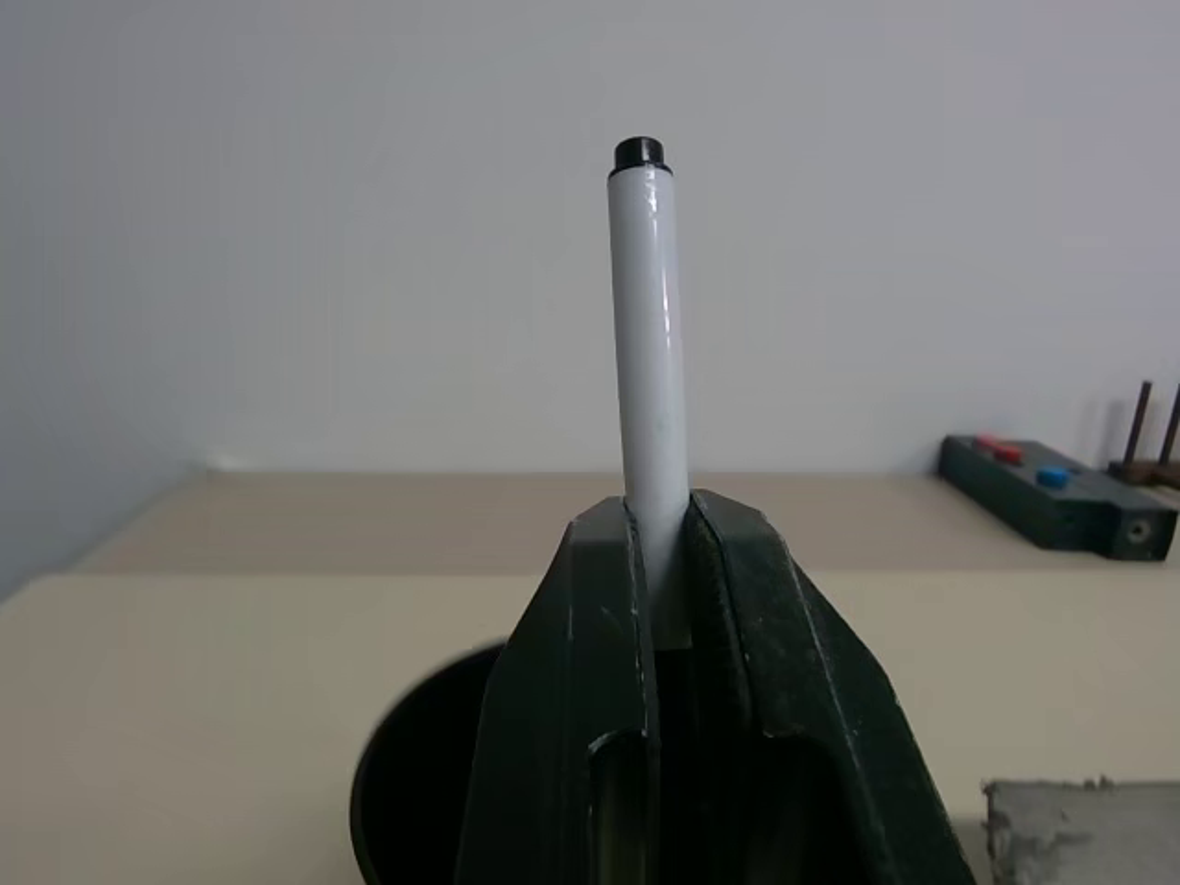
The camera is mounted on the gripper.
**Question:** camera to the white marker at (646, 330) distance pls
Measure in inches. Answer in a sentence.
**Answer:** The depth of the white marker at (646, 330) is 3.7 inches.

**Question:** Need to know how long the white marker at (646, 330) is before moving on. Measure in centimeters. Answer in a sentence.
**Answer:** Measured end to end, the white marker at (646, 330) is approximately 5.8 centimeters.

